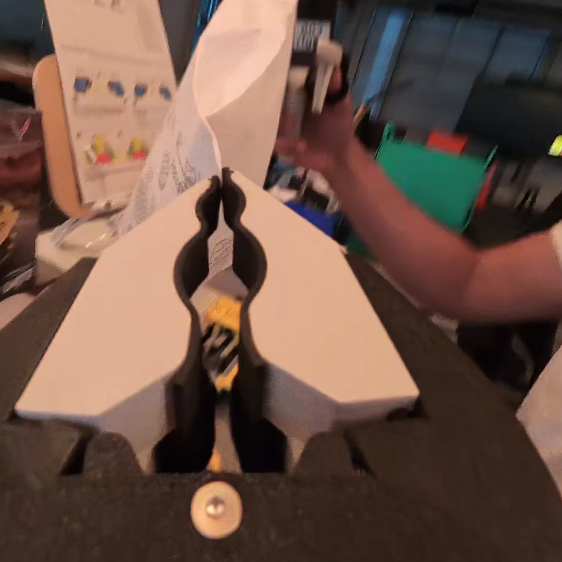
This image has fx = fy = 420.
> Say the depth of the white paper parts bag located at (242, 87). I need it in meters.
Its depth is about 0.138 m.
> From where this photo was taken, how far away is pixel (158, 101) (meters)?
The depth is 0.728 m.
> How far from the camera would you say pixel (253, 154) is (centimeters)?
Roughly 15.5 cm from the viewpoint.
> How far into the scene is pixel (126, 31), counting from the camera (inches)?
Around 25.6 in.
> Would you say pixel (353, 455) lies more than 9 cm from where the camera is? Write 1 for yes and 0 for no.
0
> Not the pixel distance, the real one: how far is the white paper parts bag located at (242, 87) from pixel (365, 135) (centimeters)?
Straight line: 484.5 cm.
